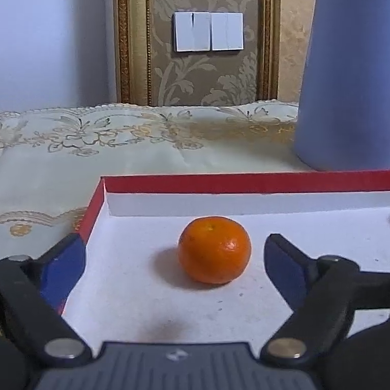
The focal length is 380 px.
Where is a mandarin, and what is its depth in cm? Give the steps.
Position in the image: (214, 249)
Edge pixels: (177, 246), (251, 256)
Size in the image = √((251 - 177)² + (256 - 246)²) = 75 px
Actual size ≈ 4.5 cm
Depth = focal length × actual size / size in the image = 380 × 4.5 / 75 = 22.8 cm
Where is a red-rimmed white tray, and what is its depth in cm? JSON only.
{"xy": [264, 181], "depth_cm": 29.4}
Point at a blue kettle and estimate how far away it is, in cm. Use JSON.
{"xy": [365, 70], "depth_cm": 32.6}
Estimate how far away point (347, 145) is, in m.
0.35
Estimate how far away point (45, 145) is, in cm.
44.0
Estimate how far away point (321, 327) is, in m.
0.07
